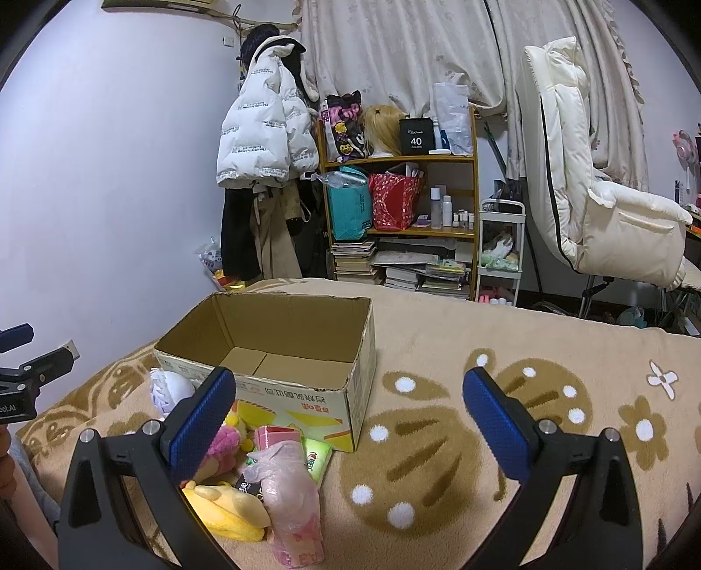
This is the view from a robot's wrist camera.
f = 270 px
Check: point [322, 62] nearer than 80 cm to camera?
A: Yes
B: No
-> B
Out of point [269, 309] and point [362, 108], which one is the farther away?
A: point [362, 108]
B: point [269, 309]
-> A
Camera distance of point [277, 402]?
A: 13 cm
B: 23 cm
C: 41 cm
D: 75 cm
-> B
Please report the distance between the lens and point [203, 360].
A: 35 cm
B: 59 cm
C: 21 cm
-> A
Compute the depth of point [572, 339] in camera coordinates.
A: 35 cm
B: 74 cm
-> A
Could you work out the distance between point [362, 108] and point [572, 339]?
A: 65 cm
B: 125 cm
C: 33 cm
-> B
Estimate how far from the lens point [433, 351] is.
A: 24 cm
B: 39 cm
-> B
